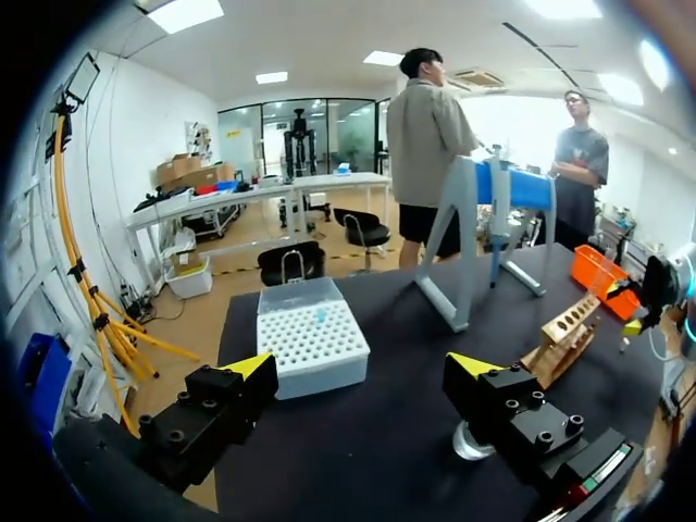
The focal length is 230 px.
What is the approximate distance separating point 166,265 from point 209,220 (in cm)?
99.9

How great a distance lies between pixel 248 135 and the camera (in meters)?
4.347

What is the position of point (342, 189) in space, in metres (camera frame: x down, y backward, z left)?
(-1.738, -4.656, 0.362)

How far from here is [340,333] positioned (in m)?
0.278

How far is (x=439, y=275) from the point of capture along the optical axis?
509mm

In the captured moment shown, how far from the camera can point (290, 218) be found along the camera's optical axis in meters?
1.717

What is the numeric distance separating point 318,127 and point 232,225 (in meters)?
3.444

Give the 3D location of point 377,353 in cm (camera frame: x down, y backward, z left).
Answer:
(12.1, -32.6, -2.8)

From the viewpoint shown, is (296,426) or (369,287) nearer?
(296,426)

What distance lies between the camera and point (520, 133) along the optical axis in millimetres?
3198

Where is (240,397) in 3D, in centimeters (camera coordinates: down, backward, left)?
(4.7, -6.9, 4.4)

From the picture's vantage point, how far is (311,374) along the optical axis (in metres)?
0.239

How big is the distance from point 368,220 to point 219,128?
5.329m

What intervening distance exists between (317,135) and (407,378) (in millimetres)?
5873

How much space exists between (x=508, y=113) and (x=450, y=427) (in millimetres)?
5384

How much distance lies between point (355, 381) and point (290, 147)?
10.172 ft

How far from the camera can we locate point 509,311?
39.7cm

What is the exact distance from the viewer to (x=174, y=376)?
91.4cm

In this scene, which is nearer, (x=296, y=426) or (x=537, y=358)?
(x=296, y=426)

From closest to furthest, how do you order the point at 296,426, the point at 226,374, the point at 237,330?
1. the point at 226,374
2. the point at 296,426
3. the point at 237,330

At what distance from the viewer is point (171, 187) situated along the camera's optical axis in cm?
201.3

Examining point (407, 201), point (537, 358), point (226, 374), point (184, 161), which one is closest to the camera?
point (226, 374)

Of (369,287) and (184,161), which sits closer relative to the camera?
(369,287)
